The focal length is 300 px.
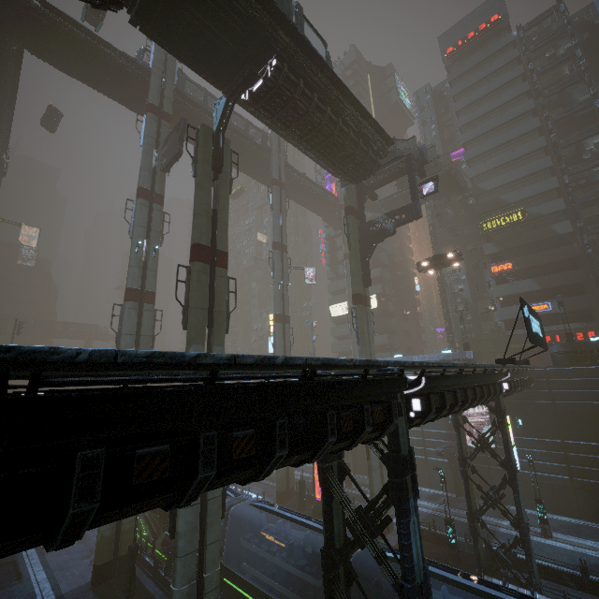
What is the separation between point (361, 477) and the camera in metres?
36.5

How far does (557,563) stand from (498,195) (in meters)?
39.6

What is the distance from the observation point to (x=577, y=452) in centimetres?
2488

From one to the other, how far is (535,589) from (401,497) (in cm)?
1542

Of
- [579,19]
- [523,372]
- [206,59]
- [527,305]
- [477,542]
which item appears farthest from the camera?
[579,19]

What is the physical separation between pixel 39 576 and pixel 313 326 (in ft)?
125

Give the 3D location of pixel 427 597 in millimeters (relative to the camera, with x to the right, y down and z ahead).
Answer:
(3368, 7858, 7895)

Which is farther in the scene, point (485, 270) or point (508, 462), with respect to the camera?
point (485, 270)

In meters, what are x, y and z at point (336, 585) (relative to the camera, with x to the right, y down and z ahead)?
(1.11, 8.59, 9.00)

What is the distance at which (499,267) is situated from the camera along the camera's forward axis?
3919 cm

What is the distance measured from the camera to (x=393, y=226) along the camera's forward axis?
27.1m

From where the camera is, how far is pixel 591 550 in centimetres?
2011

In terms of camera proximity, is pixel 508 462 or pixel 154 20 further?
pixel 508 462

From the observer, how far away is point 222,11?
1454cm

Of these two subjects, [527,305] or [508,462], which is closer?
[527,305]

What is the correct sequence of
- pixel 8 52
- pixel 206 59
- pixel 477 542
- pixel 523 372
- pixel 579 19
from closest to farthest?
pixel 206 59 < pixel 477 542 < pixel 523 372 < pixel 8 52 < pixel 579 19

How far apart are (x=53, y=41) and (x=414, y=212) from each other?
114ft

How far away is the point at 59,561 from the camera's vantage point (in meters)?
21.3

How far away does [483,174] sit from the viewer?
42.7 m

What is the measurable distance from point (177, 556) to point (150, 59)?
39.2 m

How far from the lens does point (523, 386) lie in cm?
2306

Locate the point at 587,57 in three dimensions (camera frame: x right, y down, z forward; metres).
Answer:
(38.77, -32.59, 40.34)

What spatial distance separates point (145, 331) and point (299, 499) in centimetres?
2085
